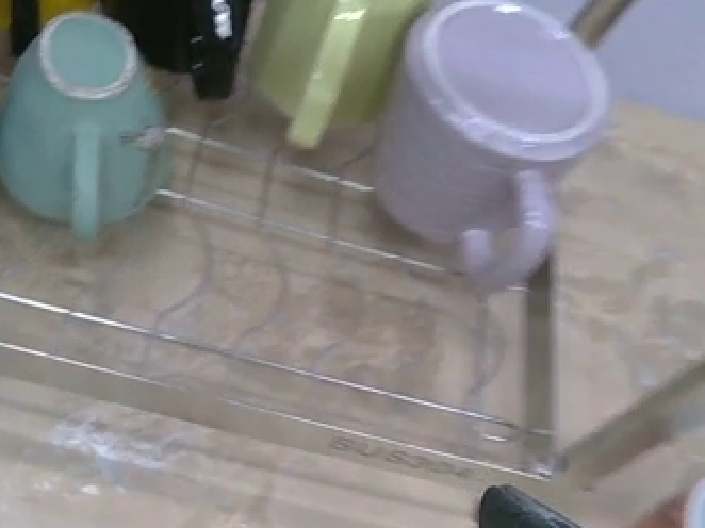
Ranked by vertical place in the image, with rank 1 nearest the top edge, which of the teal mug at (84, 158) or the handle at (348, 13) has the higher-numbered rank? the teal mug
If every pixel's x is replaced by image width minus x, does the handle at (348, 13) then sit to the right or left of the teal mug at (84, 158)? left
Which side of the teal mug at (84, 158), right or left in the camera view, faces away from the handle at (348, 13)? left
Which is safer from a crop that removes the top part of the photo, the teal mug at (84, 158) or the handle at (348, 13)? the teal mug
